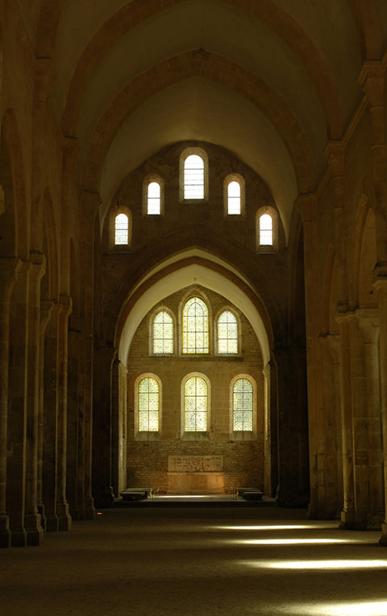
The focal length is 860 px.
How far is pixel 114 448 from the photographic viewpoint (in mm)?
29156

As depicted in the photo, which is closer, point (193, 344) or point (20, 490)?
point (20, 490)

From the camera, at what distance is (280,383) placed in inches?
1083

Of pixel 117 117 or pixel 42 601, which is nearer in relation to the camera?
pixel 42 601

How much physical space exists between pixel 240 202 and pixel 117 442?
9.27 m

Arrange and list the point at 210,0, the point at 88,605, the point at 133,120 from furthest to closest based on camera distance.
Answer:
the point at 133,120 → the point at 210,0 → the point at 88,605

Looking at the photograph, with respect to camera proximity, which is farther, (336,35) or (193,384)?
(193,384)

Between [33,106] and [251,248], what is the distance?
14.7 meters

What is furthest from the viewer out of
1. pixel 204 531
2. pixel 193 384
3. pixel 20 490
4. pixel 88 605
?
pixel 193 384

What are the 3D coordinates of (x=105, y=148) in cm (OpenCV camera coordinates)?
(-236, -426, 2291)

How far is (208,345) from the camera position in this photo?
1463 inches

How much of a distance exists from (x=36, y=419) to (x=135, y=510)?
12.1m

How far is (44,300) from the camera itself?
17.6 metres

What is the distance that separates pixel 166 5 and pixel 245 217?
33.8ft

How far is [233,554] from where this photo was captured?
39.2 ft

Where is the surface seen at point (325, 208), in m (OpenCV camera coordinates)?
(3.26, -2.48, 21.23)

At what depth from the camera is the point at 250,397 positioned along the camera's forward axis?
1452 inches

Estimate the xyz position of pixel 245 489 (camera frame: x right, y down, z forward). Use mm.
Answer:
(1972, 6881, 32531)

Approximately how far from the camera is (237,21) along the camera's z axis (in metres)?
21.4

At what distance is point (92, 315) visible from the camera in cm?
2286

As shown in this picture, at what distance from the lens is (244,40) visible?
72.7 ft

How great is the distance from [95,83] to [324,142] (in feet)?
19.1

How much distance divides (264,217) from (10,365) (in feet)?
55.4
